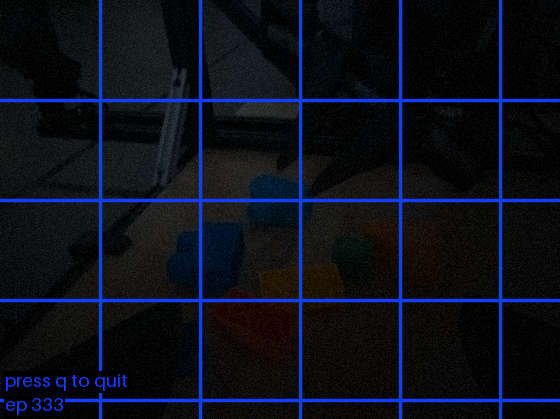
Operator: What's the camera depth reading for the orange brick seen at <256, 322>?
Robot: The z-distance from the camera to the orange brick seen at <256, 322> is 0.308m.
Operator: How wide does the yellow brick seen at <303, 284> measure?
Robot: Width-wise, the yellow brick seen at <303, 284> comes in at 0.038m.
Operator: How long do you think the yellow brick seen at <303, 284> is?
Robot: The true length of the yellow brick seen at <303, 284>, not its pixel size, is 0.067m.
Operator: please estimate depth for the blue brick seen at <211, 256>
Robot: The blue brick seen at <211, 256> lies at roughly 0.356m from the camera.
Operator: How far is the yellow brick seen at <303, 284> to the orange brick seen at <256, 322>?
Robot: A string stretched from the yellow brick seen at <303, 284> to the orange brick seen at <256, 322> would measure 0.055m.
